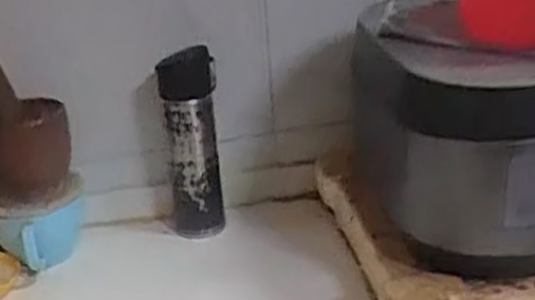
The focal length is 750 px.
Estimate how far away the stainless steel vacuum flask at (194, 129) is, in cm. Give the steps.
Edges: (183, 48), (200, 238)
Physical size ≈ 23.0 cm
Size in the image = sqrt((200 - 183)^2 + (238 - 48)^2) = 191 px
Depth = focal length * physical size / size in the image = 750 * 23.0 / 191 = 90.3 cm
